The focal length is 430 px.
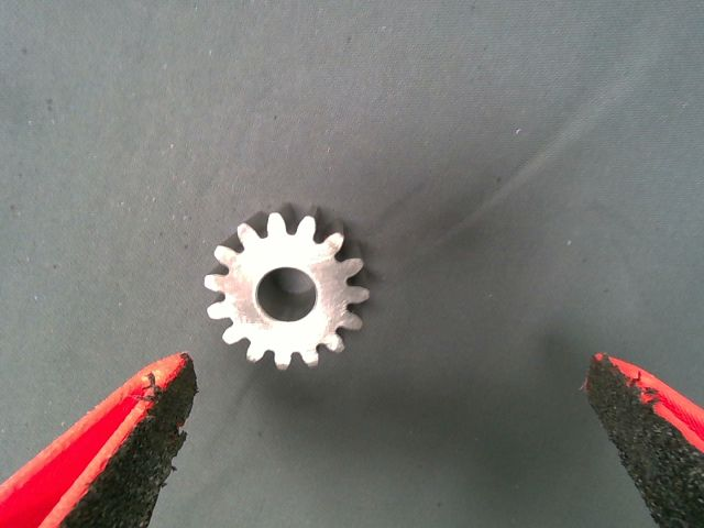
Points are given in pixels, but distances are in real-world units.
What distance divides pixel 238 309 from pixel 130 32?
0.262ft

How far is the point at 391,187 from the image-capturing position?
0.125 meters

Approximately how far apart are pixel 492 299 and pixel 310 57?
0.090m

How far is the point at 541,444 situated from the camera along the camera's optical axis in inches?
5.91

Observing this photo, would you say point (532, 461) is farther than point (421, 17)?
Yes

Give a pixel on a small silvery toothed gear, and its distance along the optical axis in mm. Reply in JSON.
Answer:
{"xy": [288, 286], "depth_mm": 129}

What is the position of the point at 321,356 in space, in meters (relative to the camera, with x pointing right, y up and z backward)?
(-0.011, -0.028, -0.138)

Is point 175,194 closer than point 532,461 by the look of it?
Yes

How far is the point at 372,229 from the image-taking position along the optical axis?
0.419 ft

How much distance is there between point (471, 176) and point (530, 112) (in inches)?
0.96

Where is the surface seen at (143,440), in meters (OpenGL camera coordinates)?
(-0.037, -0.030, -0.074)

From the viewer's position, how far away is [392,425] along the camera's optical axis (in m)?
0.146

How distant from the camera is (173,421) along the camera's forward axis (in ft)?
0.276

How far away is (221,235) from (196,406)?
0.059m

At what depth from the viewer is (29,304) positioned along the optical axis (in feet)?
0.424

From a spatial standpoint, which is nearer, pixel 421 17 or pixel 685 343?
pixel 421 17

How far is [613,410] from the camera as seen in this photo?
8.9 centimetres

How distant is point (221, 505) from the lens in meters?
0.151
